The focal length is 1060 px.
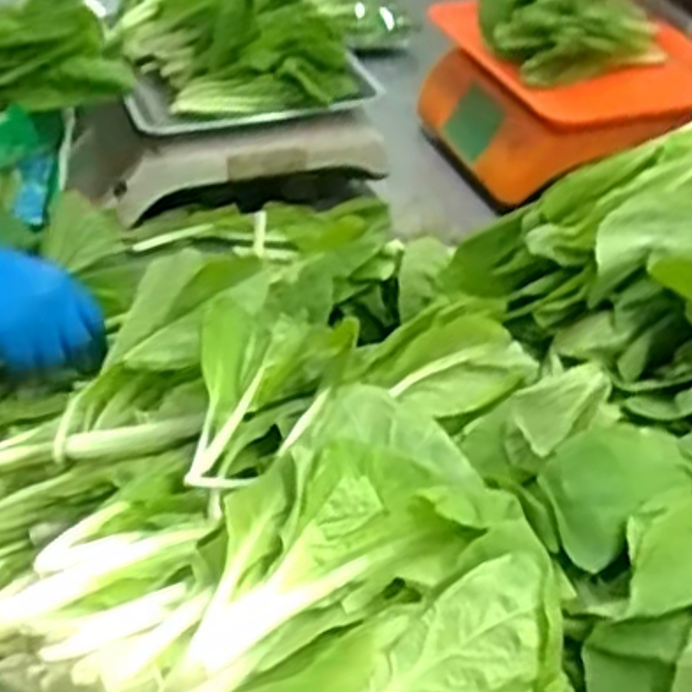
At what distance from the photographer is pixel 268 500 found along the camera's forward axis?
41.4cm

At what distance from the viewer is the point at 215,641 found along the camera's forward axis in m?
0.361

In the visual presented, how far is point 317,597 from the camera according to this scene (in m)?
0.380

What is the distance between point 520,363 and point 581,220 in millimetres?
88

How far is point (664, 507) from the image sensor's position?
40.7 centimetres

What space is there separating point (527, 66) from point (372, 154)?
178 mm

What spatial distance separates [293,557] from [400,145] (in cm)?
73.0

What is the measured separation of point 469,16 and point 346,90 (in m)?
0.209

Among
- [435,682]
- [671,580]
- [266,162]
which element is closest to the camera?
[435,682]

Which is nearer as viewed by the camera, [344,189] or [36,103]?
[36,103]

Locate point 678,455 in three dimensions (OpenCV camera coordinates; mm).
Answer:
(133, 43, 435)

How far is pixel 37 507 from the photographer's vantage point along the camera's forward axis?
617mm

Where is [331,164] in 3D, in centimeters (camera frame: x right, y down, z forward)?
(-1.4, -17.9, 104.0)

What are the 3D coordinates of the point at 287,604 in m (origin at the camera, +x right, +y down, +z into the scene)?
(-0.020, 0.090, 0.372)

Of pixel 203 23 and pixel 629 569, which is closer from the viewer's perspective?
pixel 629 569

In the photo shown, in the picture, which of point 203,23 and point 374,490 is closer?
point 374,490

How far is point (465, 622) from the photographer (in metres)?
0.361

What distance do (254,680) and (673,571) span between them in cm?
15.4

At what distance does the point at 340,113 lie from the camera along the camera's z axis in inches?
40.29

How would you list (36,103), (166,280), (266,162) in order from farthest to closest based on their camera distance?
1. (266,162)
2. (36,103)
3. (166,280)

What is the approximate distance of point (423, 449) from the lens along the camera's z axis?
43.9 centimetres

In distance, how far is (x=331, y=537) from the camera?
40.0cm

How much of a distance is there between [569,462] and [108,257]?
2.056 feet
